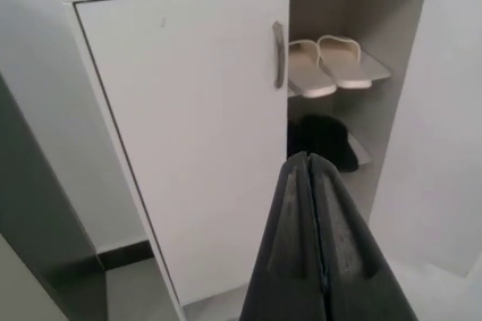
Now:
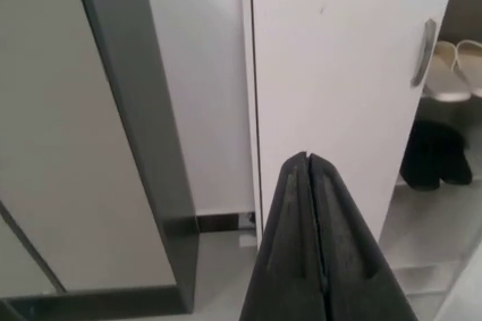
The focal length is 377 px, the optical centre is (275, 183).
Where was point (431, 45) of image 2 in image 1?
[284, 47]
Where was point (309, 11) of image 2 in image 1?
[148, 27]
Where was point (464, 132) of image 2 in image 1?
[345, 120]
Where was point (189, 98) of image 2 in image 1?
[58, 130]
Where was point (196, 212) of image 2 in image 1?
[97, 250]
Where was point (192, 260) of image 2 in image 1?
[99, 302]
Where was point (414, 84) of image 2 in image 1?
[277, 86]
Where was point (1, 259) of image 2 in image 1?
out of view
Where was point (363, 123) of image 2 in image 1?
[237, 131]
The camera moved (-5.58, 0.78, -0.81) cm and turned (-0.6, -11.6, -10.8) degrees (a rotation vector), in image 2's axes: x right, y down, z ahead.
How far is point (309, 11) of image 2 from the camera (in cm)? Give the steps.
In image 1: (148, 27)
Lens distortion: small
Without the rotation = (148, 27) rotated by (0.6, 11.6, 10.8) degrees = (258, 15)
Parallax in x = 258 - 309 = -51 px
Pixels from centre = 258 - 275 = -17 px
Depth = (focal length · move right - pixels from centre · move ahead) / parallax = (377 · (-5.58) - (-17) · (-0.81)) / (-51) = (-2103.66 - 13.77) / (-51) = -2117.43 / (-51) = 41.5 cm
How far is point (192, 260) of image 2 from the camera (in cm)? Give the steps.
In image 1: (99, 302)
Lens distortion: small
Without the rotation = (99, 302) rotated by (0.6, 11.6, 10.8) degrees = (168, 264)
Parallax in x = 168 - 192 = -24 px
Pixels from centre = 168 - 275 = -107 px
Depth = (focal length · move right - pixels from centre · move ahead) / parallax = (377 · (-5.58) - (-107) · (-0.81)) / (-24) = (-2103.66 - 86.67) / (-24) = -2190.33 / (-24) = 91.3 cm
